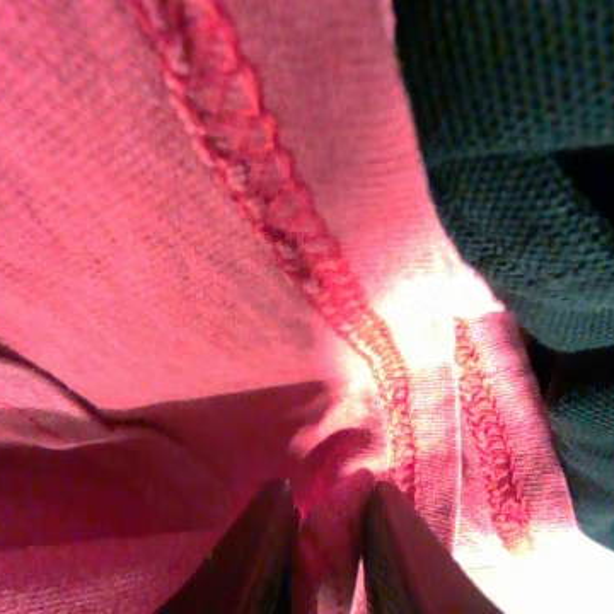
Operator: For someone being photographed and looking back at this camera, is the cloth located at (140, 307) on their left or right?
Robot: right
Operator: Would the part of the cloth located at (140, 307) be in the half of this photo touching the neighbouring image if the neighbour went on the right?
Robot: no
